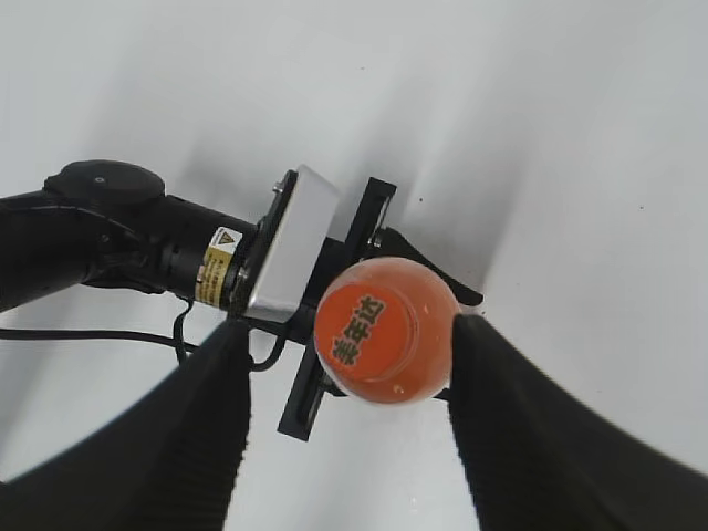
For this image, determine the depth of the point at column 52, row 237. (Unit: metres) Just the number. 0.269
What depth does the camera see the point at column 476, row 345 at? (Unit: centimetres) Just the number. 10.3
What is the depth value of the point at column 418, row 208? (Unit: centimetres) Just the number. 40.2
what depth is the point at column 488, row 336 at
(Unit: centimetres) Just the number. 10.6
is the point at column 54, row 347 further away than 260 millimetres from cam Yes.
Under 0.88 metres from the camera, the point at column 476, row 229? Yes.
